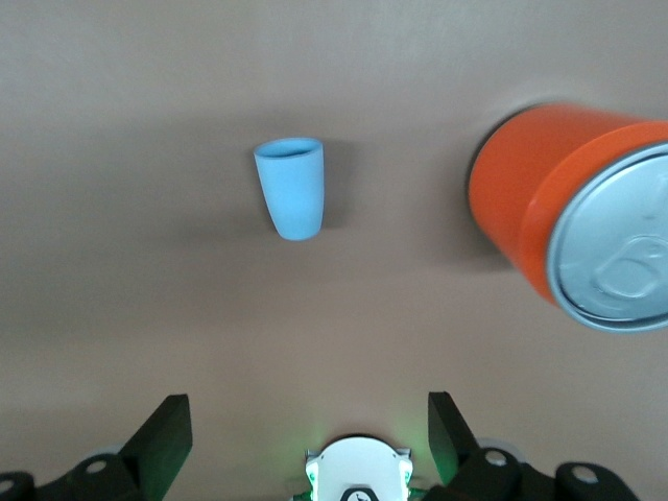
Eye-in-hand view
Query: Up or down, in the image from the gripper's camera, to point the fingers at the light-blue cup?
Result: up
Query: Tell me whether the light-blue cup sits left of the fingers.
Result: yes
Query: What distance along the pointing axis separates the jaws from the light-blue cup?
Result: 28.2cm
